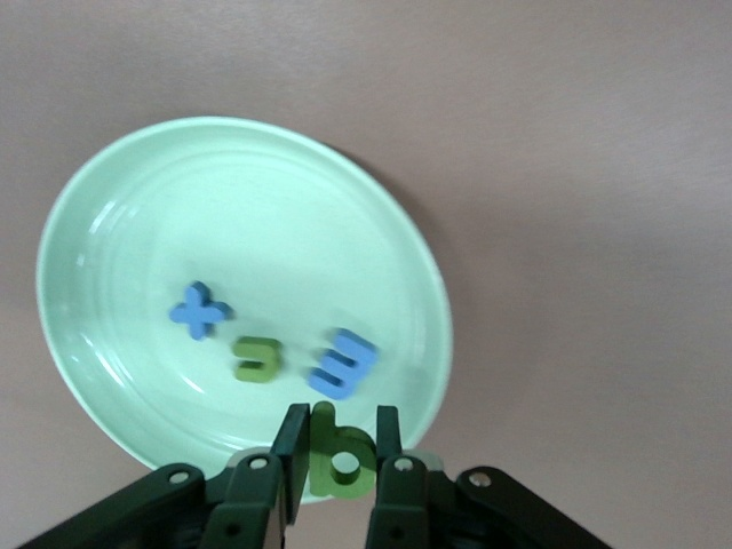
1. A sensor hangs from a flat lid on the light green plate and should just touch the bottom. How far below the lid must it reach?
approximately 1.0 inches
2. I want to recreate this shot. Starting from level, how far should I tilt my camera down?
approximately 70 degrees
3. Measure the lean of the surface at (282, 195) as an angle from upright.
approximately 88 degrees
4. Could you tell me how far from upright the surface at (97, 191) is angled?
approximately 31 degrees
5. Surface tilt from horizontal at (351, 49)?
approximately 0 degrees
